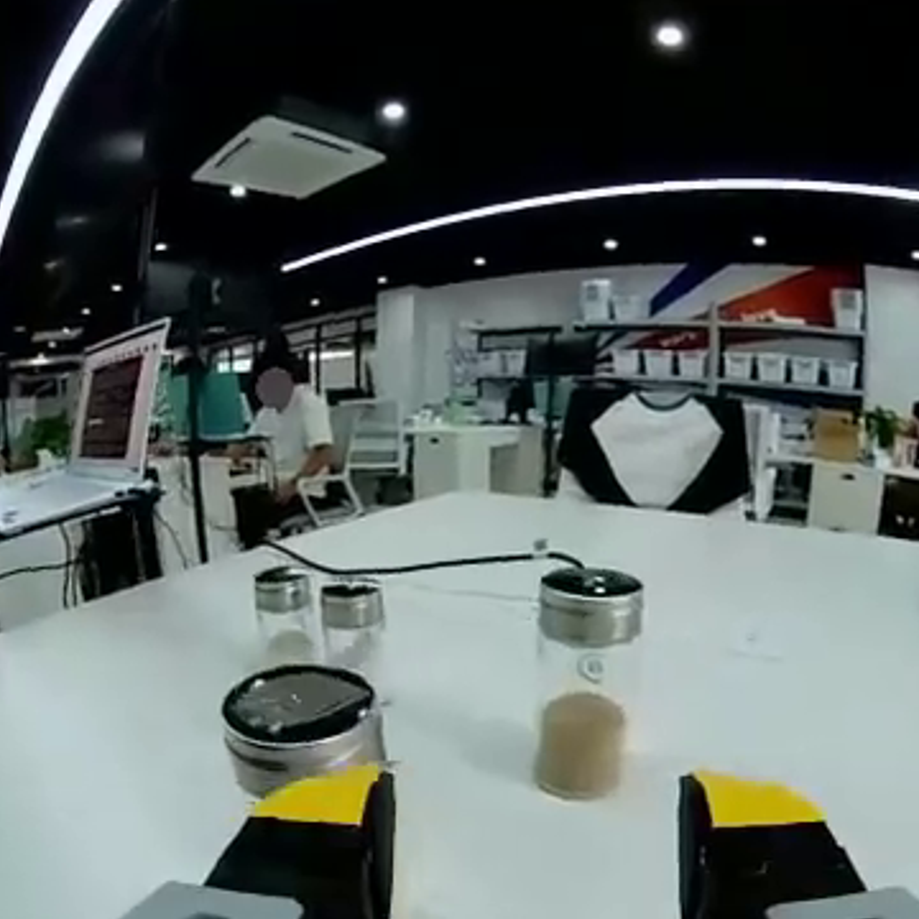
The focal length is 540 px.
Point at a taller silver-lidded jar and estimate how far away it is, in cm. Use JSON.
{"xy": [588, 631], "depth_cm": 25.3}
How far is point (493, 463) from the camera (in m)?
3.937
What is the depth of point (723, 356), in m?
4.595
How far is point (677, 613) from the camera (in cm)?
54.7
